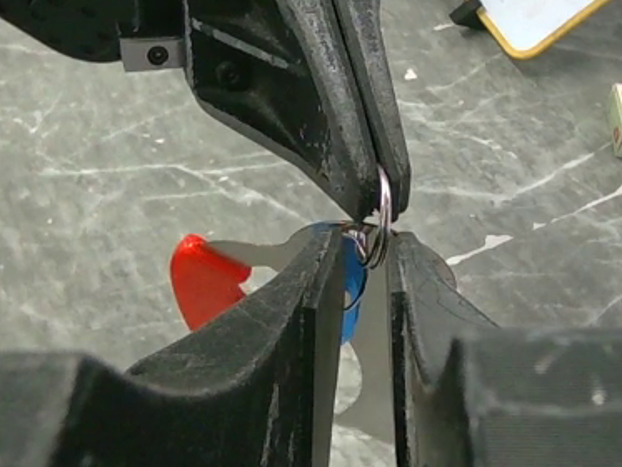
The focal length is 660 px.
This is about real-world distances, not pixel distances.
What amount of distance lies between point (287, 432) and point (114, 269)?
436 mm

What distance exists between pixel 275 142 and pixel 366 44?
0.129ft

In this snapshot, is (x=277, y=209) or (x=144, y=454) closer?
(x=144, y=454)

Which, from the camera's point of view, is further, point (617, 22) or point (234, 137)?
point (617, 22)

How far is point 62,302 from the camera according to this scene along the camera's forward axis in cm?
48.2

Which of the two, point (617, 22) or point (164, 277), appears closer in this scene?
point (164, 277)

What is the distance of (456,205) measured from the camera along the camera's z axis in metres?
0.501

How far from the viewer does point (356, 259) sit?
157 mm

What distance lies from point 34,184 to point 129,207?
80 mm

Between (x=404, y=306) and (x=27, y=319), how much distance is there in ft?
1.421

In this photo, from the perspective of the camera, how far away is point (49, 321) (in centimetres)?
47.5

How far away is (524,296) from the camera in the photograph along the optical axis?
0.462 metres

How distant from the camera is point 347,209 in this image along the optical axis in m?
0.148

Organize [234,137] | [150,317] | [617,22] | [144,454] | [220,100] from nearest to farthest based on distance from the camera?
1. [144,454]
2. [220,100]
3. [150,317]
4. [234,137]
5. [617,22]

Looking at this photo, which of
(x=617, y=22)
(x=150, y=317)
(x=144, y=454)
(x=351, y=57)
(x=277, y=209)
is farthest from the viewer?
(x=617, y=22)

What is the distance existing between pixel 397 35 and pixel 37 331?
0.383 meters

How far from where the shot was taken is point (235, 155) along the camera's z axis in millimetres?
537

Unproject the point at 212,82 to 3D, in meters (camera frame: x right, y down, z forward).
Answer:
(-0.029, -0.045, 0.194)

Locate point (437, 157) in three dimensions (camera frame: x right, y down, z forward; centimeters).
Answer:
(10.4, -6.2, 52.6)

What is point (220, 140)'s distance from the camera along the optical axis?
0.545 m

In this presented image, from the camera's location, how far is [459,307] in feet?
0.314

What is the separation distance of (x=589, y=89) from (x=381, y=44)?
47.7 centimetres

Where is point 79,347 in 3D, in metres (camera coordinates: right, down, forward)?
(-0.152, 0.074, 0.465)
